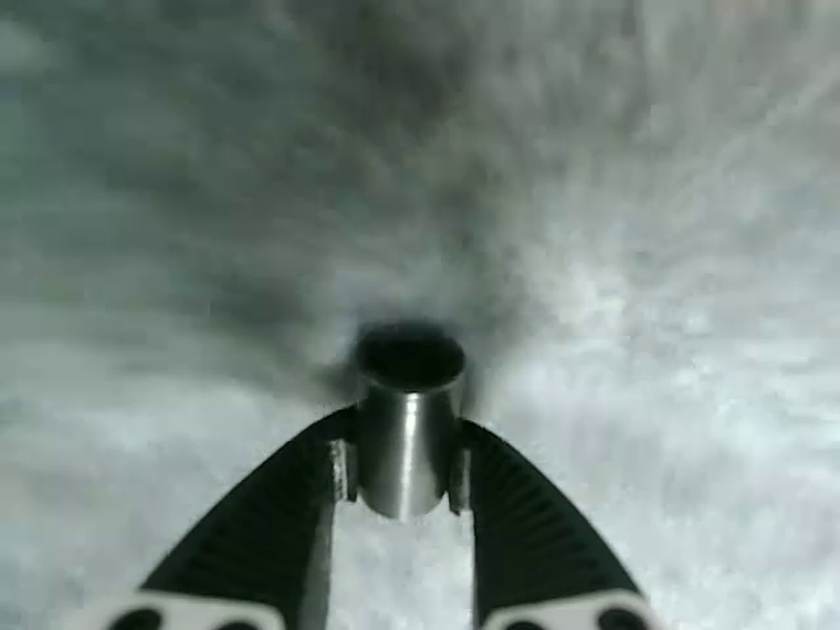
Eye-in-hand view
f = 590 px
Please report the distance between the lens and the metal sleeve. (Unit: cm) 10.7cm
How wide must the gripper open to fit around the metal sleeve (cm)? 2.0cm
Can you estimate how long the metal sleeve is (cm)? 4.0cm
